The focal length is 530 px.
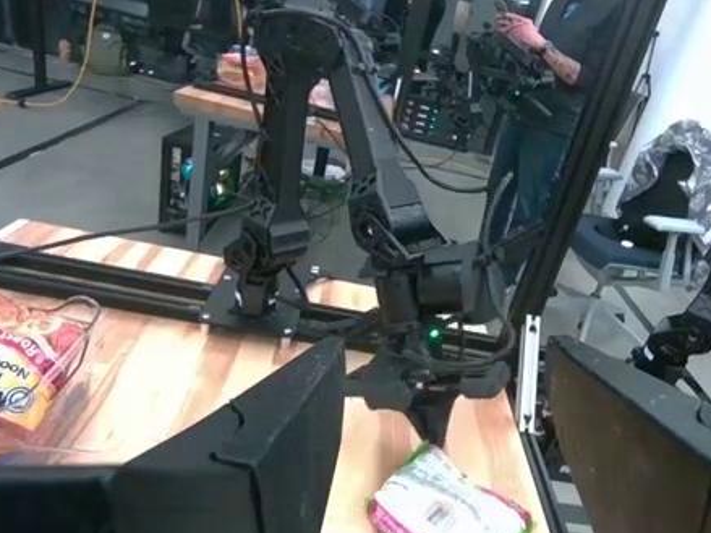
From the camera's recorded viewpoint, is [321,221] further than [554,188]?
Yes

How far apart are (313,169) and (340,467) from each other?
285.6 cm

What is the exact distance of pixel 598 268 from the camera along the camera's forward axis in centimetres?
232.9

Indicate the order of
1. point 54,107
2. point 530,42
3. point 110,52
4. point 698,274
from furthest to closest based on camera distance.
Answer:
point 110,52 → point 54,107 → point 698,274 → point 530,42

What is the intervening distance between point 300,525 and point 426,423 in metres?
0.50

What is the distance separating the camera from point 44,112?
12.862 ft

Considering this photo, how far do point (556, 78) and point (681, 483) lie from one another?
2.23 m

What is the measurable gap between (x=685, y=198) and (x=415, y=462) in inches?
91.28

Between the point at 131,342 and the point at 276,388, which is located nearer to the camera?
the point at 276,388

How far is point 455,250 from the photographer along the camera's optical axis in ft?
1.59

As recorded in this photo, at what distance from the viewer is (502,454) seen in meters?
0.61

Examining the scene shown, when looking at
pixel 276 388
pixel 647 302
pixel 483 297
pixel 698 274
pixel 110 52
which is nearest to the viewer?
pixel 276 388

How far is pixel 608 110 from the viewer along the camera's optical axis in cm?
57.5

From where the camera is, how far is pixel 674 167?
241.9 centimetres

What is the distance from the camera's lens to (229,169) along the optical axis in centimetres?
251.3

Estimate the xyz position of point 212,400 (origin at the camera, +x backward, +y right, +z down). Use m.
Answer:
(-0.606, -0.158, 0.151)

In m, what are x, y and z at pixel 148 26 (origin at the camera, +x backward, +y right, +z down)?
(-4.366, -1.646, -1.921)

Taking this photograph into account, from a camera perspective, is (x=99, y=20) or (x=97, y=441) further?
(x=99, y=20)

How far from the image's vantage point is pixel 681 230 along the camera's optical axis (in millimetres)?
2093

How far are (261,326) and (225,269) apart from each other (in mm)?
148

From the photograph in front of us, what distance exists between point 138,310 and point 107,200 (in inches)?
94.61

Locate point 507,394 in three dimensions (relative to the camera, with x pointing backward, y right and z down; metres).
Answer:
(-0.713, 0.213, 0.178)

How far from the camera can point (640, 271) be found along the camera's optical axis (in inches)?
89.90
